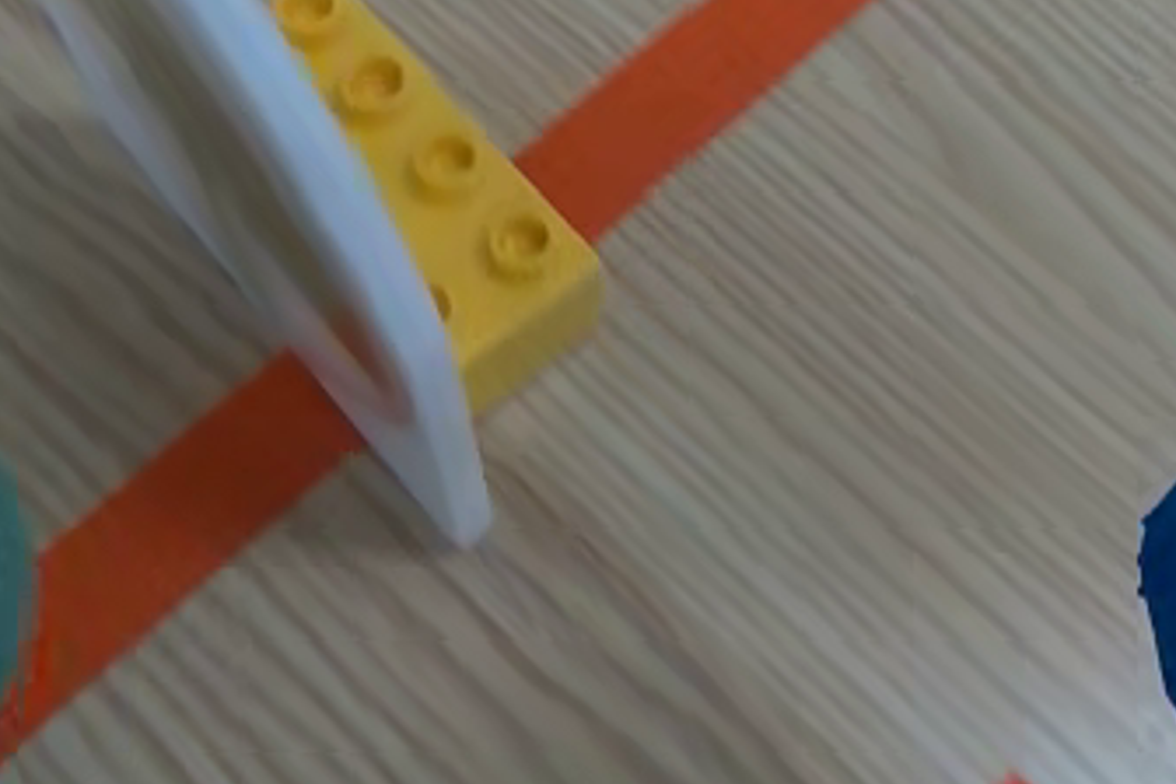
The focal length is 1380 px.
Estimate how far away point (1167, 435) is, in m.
0.200
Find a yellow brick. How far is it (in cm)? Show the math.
Location: (516, 278)
Opposite edges: (376, 18), (549, 362)
Apparent size = √((549 − 376)² + (362 − 18)²) = 385 px
Real size ≈ 5.3 cm
Depth = focal length × real size / apparent size = 1380 × 5.3 / 385 = 19.0 cm
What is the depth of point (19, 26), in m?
0.219
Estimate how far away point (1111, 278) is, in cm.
20.8
